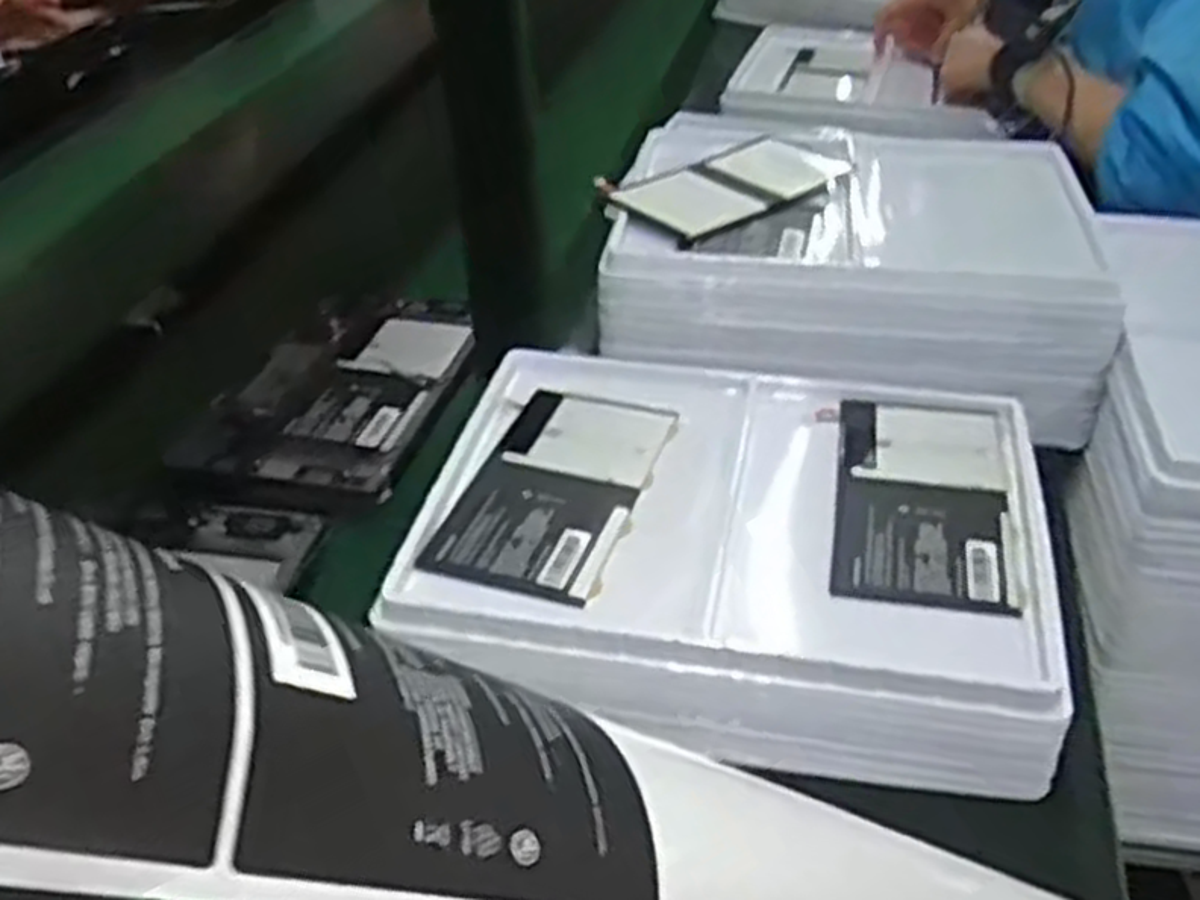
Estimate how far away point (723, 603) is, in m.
0.595
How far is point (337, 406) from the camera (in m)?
0.795
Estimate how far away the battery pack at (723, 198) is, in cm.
79.9
